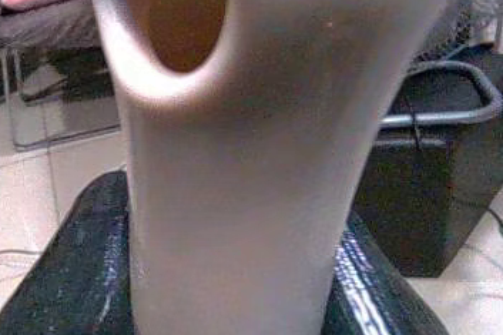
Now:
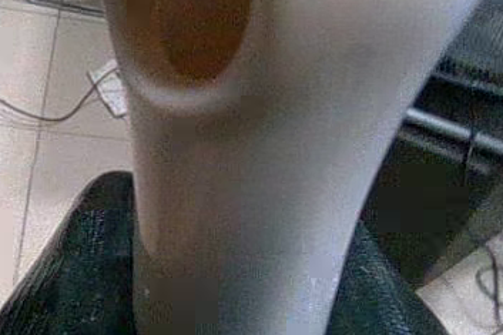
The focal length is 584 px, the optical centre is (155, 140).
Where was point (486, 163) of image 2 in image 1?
[438, 135]
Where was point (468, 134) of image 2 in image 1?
[409, 119]
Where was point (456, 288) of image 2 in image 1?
[484, 250]
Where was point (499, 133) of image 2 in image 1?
[438, 106]
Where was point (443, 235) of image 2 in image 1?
[437, 211]
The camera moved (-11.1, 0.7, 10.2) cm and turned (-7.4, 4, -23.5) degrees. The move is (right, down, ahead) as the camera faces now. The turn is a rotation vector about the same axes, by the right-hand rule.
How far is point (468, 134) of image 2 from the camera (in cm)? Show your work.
Match in image 1: (409, 119)
Lens distortion: small
With the camera's turn undone = (409, 119) rotated by (7.4, -4, 23.5) degrees = (366, 139)
Disparity in x = 366 - 468 = -102 px
Pixels from centre = 366 - 155 = 211 px
Depth = (focal length * move right - pixels from centre * move ahead) / disparity = (584 * (-11.1) - 211 * 10.2) / (-102) = (-6482.4 - 2152.2) / (-102) = -8634.6 / (-102) = 84.7 cm
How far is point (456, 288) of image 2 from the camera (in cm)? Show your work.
Match in image 1: (484, 250)
Lens distortion: small
With the camera's turn undone = (484, 250) rotated by (7.4, -4, 23.5) degrees = (374, 279)
Disparity in x = 374 - 456 = -82 px
Pixels from centre = 374 - 155 = 219 px
Depth = (focal length * move right - pixels from centre * move ahead) / disparity = (584 * (-11.1) - 219 * 10.2) / (-82) = (-6482.4 - 2233.8) / (-82) = -8716.2 / (-82) = 106.3 cm
